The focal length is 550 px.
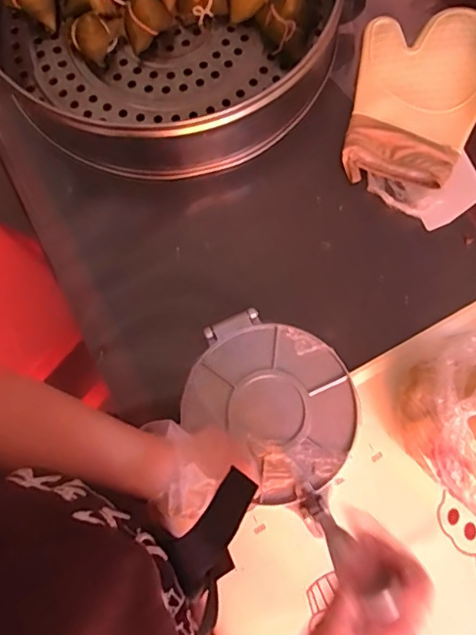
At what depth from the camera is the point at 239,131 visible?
0.652m

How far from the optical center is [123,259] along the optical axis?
66.9 cm

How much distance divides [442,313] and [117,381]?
394 mm

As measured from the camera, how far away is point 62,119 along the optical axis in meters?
0.599

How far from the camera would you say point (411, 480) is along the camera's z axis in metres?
0.616

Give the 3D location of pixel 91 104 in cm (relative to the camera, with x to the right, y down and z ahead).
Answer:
(-19.1, -28.0, 71.3)

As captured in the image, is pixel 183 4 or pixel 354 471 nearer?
pixel 354 471

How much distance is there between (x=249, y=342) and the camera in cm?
63.0

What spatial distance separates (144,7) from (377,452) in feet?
2.042

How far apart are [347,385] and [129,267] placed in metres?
0.293

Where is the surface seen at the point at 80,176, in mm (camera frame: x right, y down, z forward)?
(-213, -191, 744)

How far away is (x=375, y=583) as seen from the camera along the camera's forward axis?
0.381 metres

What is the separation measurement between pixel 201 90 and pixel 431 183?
321 millimetres

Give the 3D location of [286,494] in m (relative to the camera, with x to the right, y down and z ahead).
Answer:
(0.053, 0.187, 0.596)

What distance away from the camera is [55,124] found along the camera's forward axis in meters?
0.615

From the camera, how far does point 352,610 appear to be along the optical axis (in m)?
0.388

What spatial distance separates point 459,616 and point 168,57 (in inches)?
30.19

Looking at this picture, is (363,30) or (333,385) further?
(363,30)

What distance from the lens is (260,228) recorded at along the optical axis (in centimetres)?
68.7

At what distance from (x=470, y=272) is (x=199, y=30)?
1.587ft

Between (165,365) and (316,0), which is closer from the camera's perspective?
(165,365)
